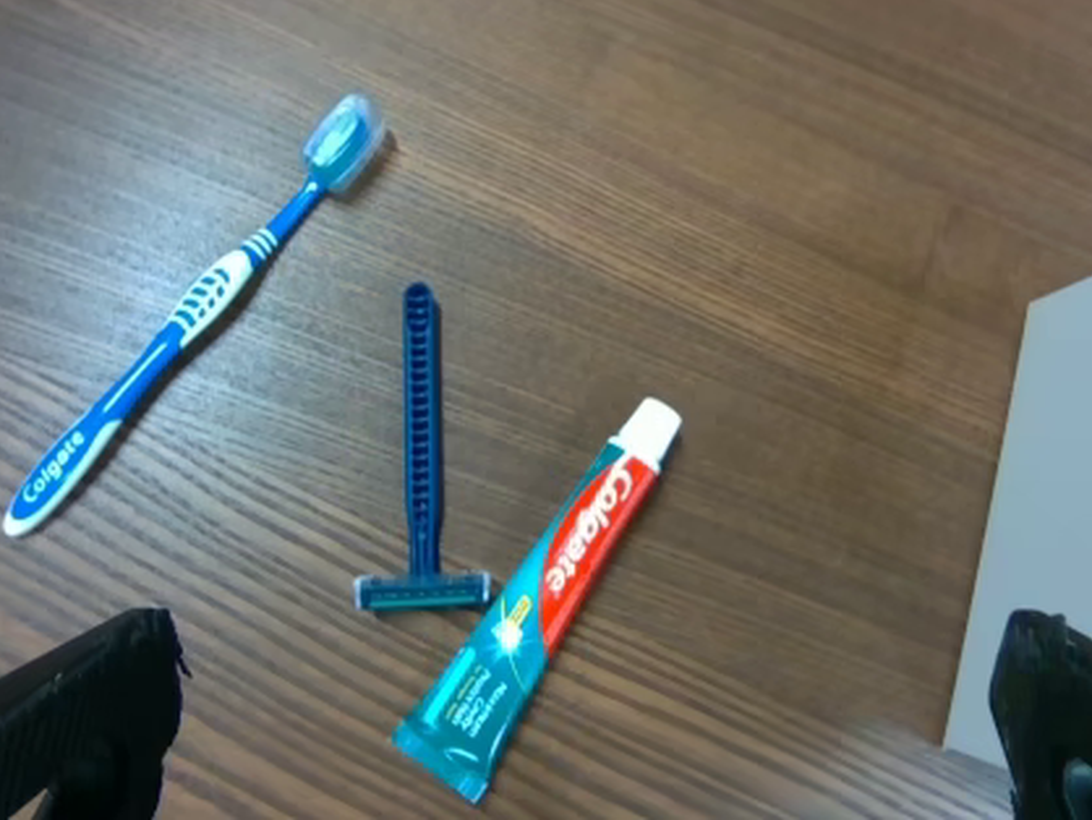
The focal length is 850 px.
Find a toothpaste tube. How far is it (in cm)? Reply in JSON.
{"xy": [461, 724], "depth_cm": 27.4}
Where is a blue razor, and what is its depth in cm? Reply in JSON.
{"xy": [429, 588], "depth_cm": 28.2}
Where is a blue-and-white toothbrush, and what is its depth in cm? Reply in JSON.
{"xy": [348, 137], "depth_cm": 30.4}
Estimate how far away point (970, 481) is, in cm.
33.8
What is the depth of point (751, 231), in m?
0.35
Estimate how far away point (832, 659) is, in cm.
31.1
